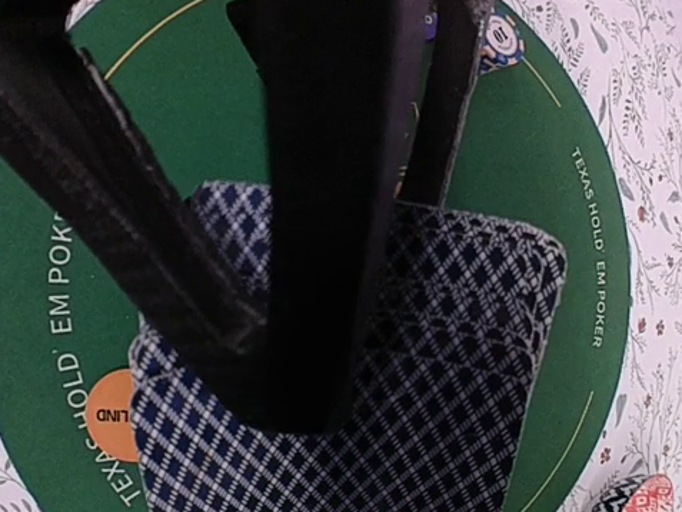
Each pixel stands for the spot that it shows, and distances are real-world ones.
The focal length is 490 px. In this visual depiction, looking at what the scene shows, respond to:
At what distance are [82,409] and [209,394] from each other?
0.192 m

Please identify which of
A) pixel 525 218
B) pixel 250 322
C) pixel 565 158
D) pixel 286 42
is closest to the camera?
pixel 286 42

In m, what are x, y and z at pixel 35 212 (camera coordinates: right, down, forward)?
(-0.148, -0.023, 0.204)

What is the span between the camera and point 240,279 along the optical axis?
0.062 m

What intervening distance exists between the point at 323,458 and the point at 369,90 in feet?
0.167

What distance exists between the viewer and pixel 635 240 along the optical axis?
0.398m

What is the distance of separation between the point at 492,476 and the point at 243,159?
0.215 meters

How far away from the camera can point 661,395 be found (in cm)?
41.6

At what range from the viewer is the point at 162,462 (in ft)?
0.199

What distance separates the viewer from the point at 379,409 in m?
0.066

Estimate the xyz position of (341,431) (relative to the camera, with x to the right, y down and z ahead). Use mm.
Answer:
(0, 24, 65)

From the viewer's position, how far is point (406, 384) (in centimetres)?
6.6

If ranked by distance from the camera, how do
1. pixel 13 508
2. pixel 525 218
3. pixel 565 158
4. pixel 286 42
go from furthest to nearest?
pixel 565 158, pixel 525 218, pixel 13 508, pixel 286 42

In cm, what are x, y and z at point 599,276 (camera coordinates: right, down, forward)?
(21.6, 1.5, 36.7)

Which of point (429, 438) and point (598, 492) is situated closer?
point (429, 438)

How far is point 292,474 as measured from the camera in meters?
0.064

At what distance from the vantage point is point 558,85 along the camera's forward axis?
0.358m

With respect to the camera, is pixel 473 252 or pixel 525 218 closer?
pixel 473 252

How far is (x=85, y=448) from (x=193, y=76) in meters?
0.200

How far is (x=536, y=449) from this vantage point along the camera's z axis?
1.086 feet

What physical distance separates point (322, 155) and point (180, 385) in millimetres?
39

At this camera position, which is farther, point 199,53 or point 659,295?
point 659,295
